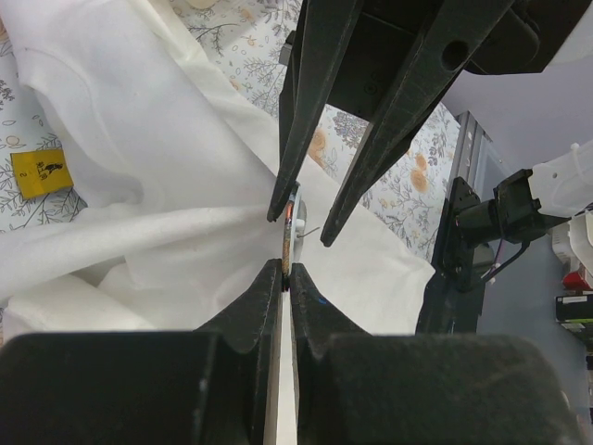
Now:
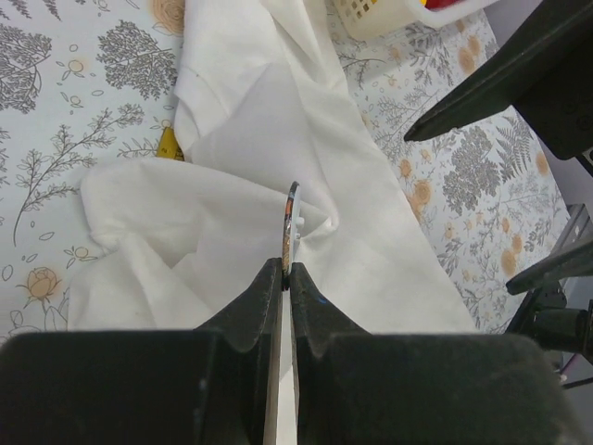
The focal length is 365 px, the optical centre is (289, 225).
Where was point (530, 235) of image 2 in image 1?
[430, 150]
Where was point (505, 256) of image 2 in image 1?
[414, 175]
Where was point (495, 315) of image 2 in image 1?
[421, 231]
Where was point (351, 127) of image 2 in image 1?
[222, 94]
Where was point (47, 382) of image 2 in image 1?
on the gripper
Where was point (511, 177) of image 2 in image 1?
hidden
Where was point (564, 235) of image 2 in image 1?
[460, 143]
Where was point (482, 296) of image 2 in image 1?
[404, 217]
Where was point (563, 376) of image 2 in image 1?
[497, 265]
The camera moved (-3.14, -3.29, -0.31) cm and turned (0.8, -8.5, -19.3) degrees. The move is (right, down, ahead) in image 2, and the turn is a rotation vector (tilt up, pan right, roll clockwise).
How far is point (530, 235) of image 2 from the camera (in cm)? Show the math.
Match in image 1: (430, 150)
Lens distortion: small
With the camera's turn undone = (430, 150) rotated by (-0.8, 8.5, 19.3) degrees = (513, 214)
Disparity in y = 214 - 235 = -21 px
Pixels from centre = 214 - 225 = -11 px
Depth = (focal length · move down - pixels from centre · move ahead) / disparity = (365 · (-3.29) - (-11) · (-0.31)) / (-21) = (-1200.85 - 3.41) / (-21) = -1204.26 / (-21) = 57.3 cm
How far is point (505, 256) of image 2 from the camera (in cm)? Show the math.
Match in image 1: (414, 175)
Lens distortion: small
With the camera's turn undone = (414, 175) rotated by (-0.8, 8.5, 19.3) degrees = (487, 233)
Disparity in y = 233 - 256 = -23 px
Pixels from centre = 233 - 225 = 8 px
Depth = (focal length · move down - pixels from centre · move ahead) / disparity = (365 · (-3.29) - 8 · (-0.31)) / (-23) = (-1200.85 - (-2.48)) / (-23) = -1198.37 / (-23) = 52.1 cm
